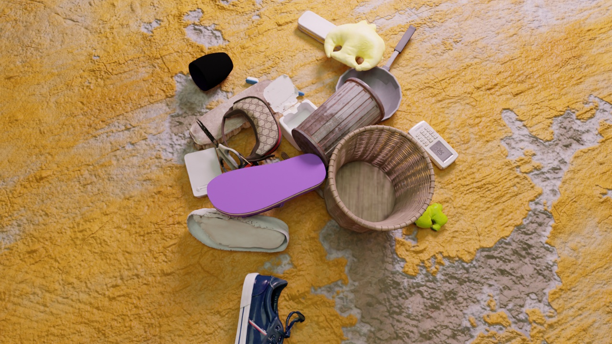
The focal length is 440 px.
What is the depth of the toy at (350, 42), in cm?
119.0
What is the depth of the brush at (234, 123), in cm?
114.6
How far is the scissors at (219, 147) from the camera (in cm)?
108.3
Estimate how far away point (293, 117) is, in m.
1.101
